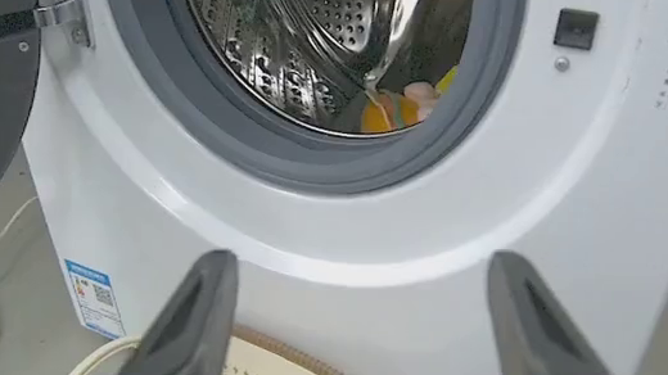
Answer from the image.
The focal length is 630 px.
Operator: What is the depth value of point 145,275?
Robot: 67.0 cm.
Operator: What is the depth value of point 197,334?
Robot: 8.8 cm.
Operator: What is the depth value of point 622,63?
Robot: 37.0 cm.
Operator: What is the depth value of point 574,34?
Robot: 37.9 cm.
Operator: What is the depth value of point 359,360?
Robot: 57.8 cm.
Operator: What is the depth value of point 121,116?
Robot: 59.6 cm.
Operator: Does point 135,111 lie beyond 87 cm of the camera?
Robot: No.
